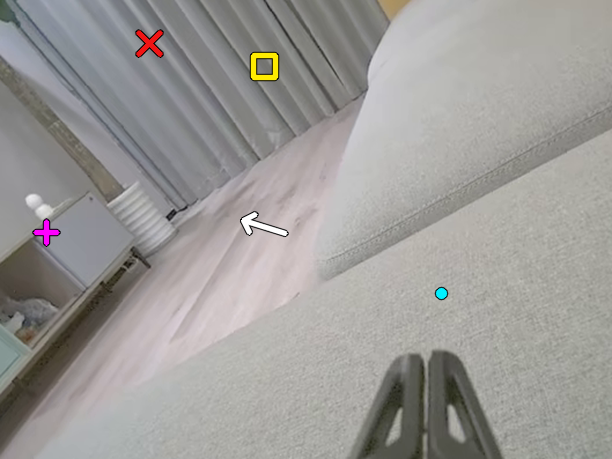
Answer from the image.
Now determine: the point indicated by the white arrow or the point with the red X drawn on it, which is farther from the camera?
I think the point with the red X drawn on it.
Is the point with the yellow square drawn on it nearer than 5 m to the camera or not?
Yep.
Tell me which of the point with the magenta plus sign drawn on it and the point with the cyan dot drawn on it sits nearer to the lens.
The point with the cyan dot drawn on it, I think.
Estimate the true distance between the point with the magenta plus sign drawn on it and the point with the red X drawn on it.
1.62 m or so.
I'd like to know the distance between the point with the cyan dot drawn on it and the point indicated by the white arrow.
I'd say 2.59 m.
